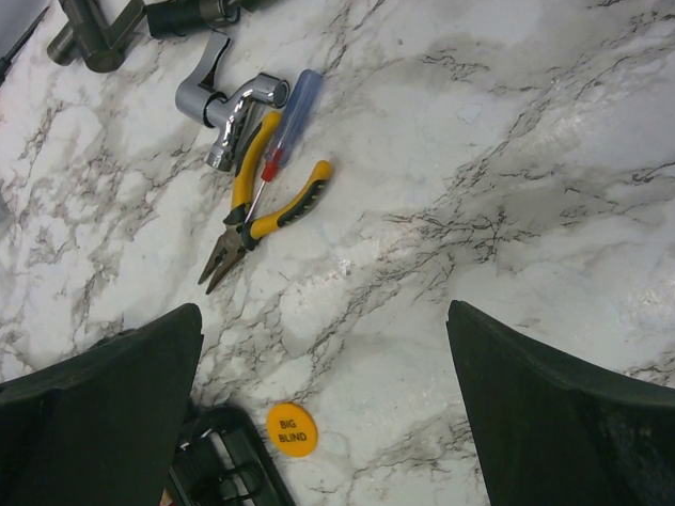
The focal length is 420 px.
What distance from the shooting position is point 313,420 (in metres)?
0.34

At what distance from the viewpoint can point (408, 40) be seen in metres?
0.27

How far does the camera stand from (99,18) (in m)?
0.36

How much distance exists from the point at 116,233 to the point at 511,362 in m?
0.41

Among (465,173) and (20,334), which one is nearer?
(465,173)

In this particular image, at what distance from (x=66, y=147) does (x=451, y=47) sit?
1.254 feet

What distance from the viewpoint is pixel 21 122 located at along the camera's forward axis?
0.45 metres

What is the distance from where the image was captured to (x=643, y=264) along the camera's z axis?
23.0cm

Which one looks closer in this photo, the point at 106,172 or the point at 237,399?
the point at 237,399

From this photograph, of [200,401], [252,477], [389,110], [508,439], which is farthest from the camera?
[200,401]

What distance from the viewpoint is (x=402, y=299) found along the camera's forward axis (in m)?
0.29

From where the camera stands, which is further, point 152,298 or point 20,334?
point 20,334

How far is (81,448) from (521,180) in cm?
24.8

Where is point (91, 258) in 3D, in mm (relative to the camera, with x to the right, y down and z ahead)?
(-256, 6, 433)

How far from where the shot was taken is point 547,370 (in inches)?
3.22

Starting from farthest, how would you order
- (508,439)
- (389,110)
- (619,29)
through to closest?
(389,110)
(619,29)
(508,439)

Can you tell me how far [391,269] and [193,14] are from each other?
9.23 inches

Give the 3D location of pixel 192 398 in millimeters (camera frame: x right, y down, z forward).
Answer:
(-140, 141, 404)

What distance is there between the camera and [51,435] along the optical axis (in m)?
0.07

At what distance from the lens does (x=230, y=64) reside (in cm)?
32.3

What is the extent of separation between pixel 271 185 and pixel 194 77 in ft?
0.32

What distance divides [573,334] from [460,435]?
0.11m

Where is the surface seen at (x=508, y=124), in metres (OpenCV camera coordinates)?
(0.102, -0.077, 0.248)
